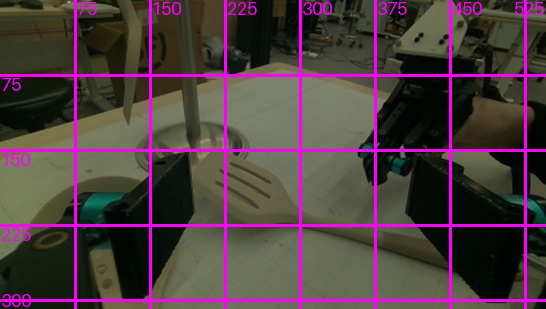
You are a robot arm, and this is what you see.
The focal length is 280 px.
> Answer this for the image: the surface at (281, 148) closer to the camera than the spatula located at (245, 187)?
No
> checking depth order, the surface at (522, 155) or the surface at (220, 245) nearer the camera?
The surface at (220, 245)
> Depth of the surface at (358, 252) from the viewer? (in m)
0.258 meters
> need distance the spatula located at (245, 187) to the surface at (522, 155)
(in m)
0.315 meters
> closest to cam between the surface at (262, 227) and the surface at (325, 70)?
The surface at (262, 227)
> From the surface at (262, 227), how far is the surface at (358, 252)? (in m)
0.094 meters
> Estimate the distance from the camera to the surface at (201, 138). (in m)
0.391 meters
